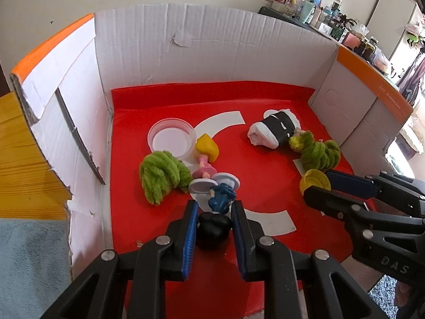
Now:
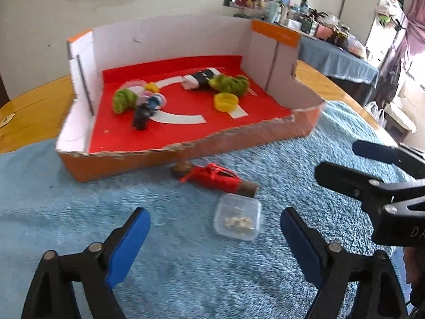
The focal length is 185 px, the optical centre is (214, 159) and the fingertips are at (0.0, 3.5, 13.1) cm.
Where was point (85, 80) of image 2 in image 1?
[79, 137]
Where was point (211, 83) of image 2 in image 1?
[294, 143]
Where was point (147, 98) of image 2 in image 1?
[211, 185]
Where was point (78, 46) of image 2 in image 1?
[56, 67]
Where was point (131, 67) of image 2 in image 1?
[162, 88]
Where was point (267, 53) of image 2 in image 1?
[356, 104]
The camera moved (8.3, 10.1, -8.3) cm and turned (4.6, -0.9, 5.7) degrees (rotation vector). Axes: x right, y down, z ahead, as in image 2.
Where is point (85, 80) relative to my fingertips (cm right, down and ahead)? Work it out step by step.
In image 1: (79, 137)
Lens distortion: too large to triangulate
Estimated depth ≈ 17.6 cm
Right of the camera ≈ -16.4 cm
Down from the camera ≈ -10.0 cm
From the fingertips = (right, down, depth) − fingertips = (-16.4, -10.0, 17.6) − (0.0, 3.5, 13.1) = (-16.4, -13.5, 4.5) cm
Between the fingers? no
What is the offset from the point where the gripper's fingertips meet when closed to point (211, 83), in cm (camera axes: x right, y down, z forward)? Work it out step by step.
In image 1: (294, 143)
Lens distortion: small
Without the rotation = (294, 143) rotated by (-4.6, 0.9, -5.7) degrees = (296, 150)
Parallax in x = 296 − 211 = 85 px
Pixels from centre = 296 − 214 = 82 px
Depth = (focal length × move right − pixels from centre × move ahead) / parallax = (185 × 8.3 − 82 × (-8.3)) / 85 = (1535.5 − (-680.6)) / 85 = 2216.1 / 85 = 26.1 cm
Right of the camera ≈ -0.4 cm
Down from the camera ≈ -11.4 cm
From the fingertips = (right, down, depth) − fingertips = (-0.4, -11.4, 26.1) − (0.0, 3.5, 13.1) = (-0.4, -14.9, 13.0) cm
Between the fingers? no
